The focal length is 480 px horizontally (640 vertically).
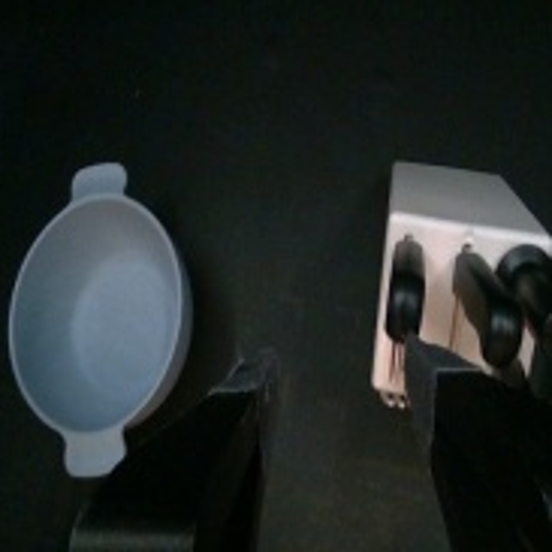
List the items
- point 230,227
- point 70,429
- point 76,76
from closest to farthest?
1. point 70,429
2. point 230,227
3. point 76,76

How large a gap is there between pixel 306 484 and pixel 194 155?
20.7 cm

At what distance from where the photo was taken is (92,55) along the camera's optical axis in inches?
16.85

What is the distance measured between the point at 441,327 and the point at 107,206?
0.232 meters

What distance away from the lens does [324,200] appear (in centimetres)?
35.1

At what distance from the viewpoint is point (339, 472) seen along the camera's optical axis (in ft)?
1.013

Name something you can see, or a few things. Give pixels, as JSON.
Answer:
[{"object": "cleaver", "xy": [478, 303]}]

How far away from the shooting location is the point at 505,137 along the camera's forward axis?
1.081 ft

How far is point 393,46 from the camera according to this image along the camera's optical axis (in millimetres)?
364

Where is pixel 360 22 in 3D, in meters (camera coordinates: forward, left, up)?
(0.375, -0.067, 0.149)

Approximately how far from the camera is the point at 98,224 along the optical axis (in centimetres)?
34.6

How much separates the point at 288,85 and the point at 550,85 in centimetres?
19.5

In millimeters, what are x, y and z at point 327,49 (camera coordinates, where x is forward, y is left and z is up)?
(377, -41, 133)

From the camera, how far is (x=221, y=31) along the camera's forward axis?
0.403 m

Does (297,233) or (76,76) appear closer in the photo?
(297,233)

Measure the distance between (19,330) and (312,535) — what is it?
0.219 metres

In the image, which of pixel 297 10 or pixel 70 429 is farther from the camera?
pixel 297 10

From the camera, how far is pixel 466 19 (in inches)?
13.99
